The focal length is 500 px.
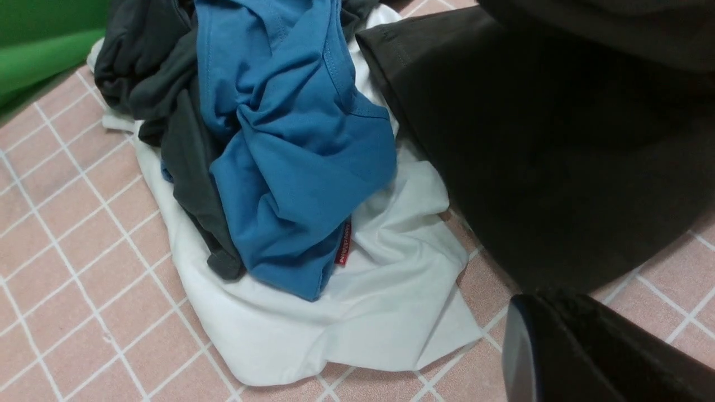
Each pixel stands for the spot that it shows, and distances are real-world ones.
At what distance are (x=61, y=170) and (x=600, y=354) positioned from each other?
0.46 m

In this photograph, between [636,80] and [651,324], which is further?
[636,80]

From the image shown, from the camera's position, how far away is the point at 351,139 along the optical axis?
360 millimetres

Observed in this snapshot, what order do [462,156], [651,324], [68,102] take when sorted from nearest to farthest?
[651,324] → [462,156] → [68,102]

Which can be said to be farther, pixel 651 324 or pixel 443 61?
pixel 443 61

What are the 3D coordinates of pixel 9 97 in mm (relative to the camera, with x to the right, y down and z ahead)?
(-329, -103, 476)

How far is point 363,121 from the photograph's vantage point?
0.37 meters

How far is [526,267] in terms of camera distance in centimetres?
32.6

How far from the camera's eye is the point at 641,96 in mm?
348

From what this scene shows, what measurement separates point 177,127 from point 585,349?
343mm

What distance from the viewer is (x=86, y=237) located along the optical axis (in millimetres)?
401

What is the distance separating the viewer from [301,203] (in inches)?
12.81

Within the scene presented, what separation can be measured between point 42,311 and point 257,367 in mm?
180

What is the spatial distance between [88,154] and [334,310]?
26.8 centimetres

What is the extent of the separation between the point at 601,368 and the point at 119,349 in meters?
0.34

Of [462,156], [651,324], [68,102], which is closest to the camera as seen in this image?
[651,324]

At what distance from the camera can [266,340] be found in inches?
13.08

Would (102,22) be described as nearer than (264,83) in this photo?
No

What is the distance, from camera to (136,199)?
0.41m

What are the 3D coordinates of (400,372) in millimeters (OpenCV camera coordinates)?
(26, 103, 315)

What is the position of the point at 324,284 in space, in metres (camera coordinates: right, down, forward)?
(-0.024, 0.053, 0.344)

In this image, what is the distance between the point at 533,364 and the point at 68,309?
0.38 meters

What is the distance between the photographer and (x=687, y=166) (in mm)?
331
